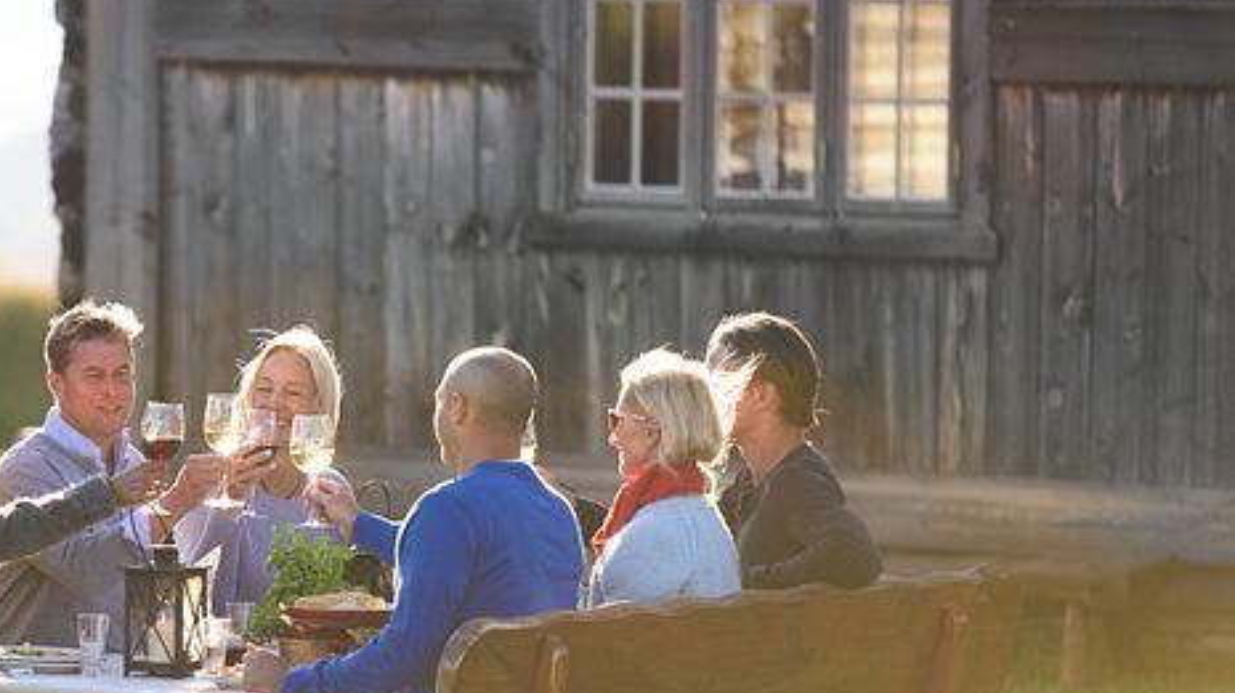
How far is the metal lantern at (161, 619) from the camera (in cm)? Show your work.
Edges: (166, 545), (166, 677)
Physical size ≈ 29.4 cm
Size in pixels = 677 - 545 = 132 px
Focal length ≈ 5970 px
Depth = focal length * physical size / size in pixels = 5970 * 29.4 / 132 = 1329.7 cm
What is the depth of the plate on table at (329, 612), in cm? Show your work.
Edges: (280, 609), (391, 609)
Physical size ≈ 23.6 cm
Size in pixels = 391 - 280 = 111 px
Depth = focal length * physical size / size in pixels = 5970 * 23.6 / 111 = 1269.3 cm
